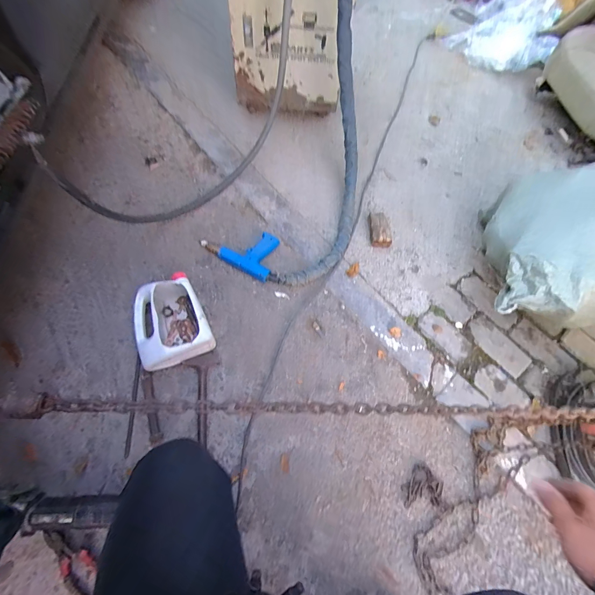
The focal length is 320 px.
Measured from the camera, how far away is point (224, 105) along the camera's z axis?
135.8 centimetres

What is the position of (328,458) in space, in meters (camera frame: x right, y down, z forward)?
(0.075, 0.390, 0.787)

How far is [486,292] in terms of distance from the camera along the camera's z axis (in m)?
1.036

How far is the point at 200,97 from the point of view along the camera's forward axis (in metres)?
1.359

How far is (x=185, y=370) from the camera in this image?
2.813 ft

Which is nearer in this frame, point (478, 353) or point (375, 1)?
point (478, 353)

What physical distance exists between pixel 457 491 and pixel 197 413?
2.138 feet

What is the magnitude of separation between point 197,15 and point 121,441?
1.880 metres

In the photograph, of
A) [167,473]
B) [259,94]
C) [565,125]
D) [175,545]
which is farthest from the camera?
[565,125]

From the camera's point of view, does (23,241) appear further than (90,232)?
No

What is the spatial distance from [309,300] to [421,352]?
356 mm

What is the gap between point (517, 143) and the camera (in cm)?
138.7

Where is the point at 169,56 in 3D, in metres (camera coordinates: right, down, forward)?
(-0.581, -1.093, 1.471)

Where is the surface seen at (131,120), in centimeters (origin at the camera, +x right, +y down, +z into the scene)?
(-63.8, -67.9, 124.7)

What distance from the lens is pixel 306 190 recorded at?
1162 millimetres

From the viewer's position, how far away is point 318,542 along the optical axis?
70.7 cm

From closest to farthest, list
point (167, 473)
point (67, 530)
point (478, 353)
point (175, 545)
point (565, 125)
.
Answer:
1. point (175, 545)
2. point (167, 473)
3. point (67, 530)
4. point (478, 353)
5. point (565, 125)

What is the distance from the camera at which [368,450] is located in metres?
0.802

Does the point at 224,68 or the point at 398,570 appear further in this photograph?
the point at 224,68

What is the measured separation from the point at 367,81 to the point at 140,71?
40.60 inches

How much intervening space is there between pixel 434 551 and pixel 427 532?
37 mm

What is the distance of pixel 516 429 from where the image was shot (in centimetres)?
85.1

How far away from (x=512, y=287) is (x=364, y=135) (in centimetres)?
87.9
